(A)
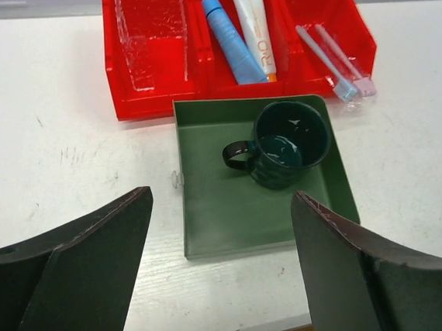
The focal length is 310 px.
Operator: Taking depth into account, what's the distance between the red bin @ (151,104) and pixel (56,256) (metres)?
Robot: 0.340
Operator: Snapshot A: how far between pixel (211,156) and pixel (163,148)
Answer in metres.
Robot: 0.064
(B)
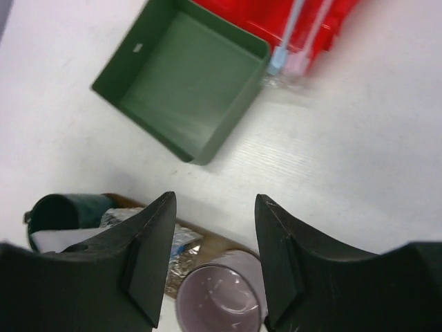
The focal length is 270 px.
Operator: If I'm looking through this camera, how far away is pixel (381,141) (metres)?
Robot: 0.336
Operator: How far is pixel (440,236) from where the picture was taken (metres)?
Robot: 0.309
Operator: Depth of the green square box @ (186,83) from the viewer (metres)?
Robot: 0.422
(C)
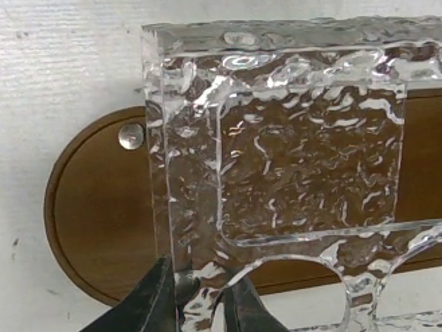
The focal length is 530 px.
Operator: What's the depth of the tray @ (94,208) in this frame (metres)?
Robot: 0.244
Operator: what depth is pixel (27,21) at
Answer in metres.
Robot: 0.254
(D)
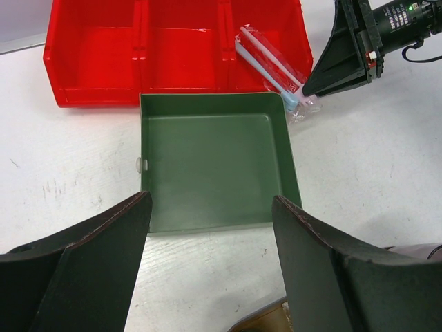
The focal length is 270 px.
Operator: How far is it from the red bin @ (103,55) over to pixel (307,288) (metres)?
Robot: 0.468
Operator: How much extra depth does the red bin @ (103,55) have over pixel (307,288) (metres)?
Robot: 0.350
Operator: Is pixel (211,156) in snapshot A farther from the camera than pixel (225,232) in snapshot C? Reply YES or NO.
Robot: YES
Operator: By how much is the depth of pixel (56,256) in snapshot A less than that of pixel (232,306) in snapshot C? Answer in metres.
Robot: 0.032
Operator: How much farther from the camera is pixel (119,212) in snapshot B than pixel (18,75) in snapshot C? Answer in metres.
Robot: 0.078
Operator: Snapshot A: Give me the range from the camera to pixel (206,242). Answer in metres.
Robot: 0.369
